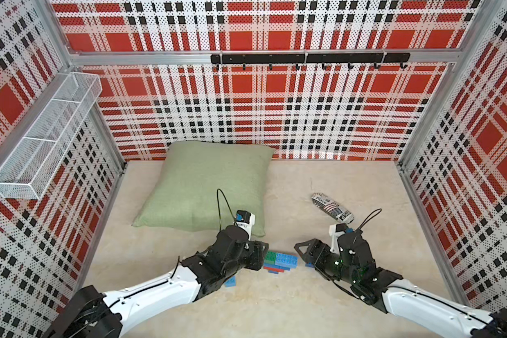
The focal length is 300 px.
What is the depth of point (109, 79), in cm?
99.2
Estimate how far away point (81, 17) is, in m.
0.841
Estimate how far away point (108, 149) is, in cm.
116.7
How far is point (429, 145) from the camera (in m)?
1.119
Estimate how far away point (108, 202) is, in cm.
117.1
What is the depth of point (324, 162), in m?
1.278
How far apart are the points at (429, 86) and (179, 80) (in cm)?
84.2
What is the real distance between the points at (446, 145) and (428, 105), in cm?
16.1
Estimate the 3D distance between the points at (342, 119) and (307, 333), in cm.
76.1
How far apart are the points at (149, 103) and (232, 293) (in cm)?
70.9
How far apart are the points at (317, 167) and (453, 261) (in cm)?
57.4
